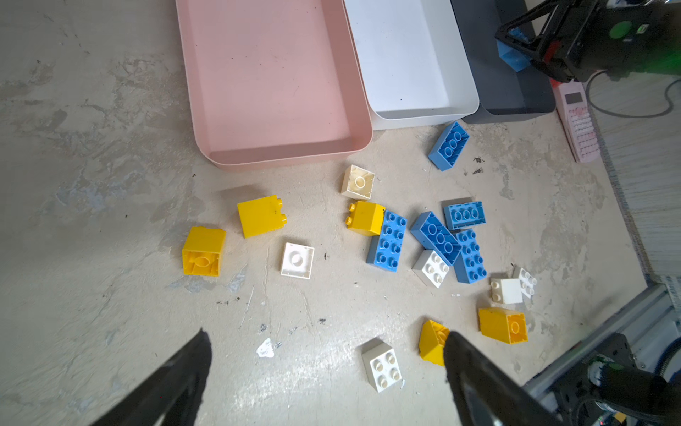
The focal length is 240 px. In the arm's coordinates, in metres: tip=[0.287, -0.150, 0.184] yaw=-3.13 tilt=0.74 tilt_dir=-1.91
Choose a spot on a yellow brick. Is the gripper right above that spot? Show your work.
Yellow brick: at (202, 250)
Spot straight below the gripper: (276, 292)
Gap right in the image ~ -0.070 m
Gap up in the image ~ 0.039 m
Image right, in the arm's axes = (cos(yaw), sin(yaw)) = (cos(-3.13), sin(-3.13)) = (-1.000, -0.012)
Image up, in the arm's axes = (-sin(yaw), cos(yaw)) = (0.012, -1.000)
Move = gap right * image right + gap up * image up = -0.070 * (-1.000, -0.012) + 0.039 * (0.012, -1.000) = (0.070, -0.038) m
Goal = tip + move = (0.287, -0.150) + (0.070, -0.038) = (0.357, -0.188) m
Distance to move = sqrt(0.070**2 + (-0.038)**2) = 0.080 m
Lined up (within 0.02 m)? 0.080 >= 0.02, so no
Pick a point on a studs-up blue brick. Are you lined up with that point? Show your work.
Studs-up blue brick: at (386, 243)
Spot straight below the gripper: (276, 292)
Gap right in the image ~ 0.124 m
Gap up in the image ~ 0.050 m
Image right, in the arm's axes = (cos(yaw), sin(yaw)) = (cos(-3.13), sin(-3.13)) = (-1.000, -0.012)
Image up, in the arm's axes = (-sin(yaw), cos(yaw)) = (0.012, -1.000)
Move = gap right * image right + gap up * image up = 0.124 * (-1.000, -0.012) + 0.050 * (0.012, -1.000) = (-0.123, -0.051) m
Goal = tip + move = (0.287, -0.150) + (-0.123, -0.051) = (0.164, -0.201) m
Distance to move = sqrt((-0.123)**2 + (-0.051)**2) = 0.133 m
Lined up (within 0.02 m)? 0.133 >= 0.02, so no
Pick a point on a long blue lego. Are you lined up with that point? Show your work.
Long blue lego: at (452, 139)
Spot straight below the gripper: (276, 292)
Gap right in the image ~ 0.237 m
Gap up in the image ~ 0.189 m
Image right, in the arm's axes = (cos(yaw), sin(yaw)) = (cos(-3.13), sin(-3.13)) = (-1.000, -0.012)
Image up, in the arm's axes = (-sin(yaw), cos(yaw)) = (0.012, -1.000)
Move = gap right * image right + gap up * image up = 0.237 * (-1.000, -0.012) + 0.189 * (0.012, -1.000) = (-0.235, -0.192) m
Goal = tip + move = (0.287, -0.150) + (-0.235, -0.192) = (0.052, -0.342) m
Distance to move = sqrt((-0.235)**2 + (-0.192)**2) = 0.303 m
Lined up (within 0.02 m)? 0.303 >= 0.02, so no
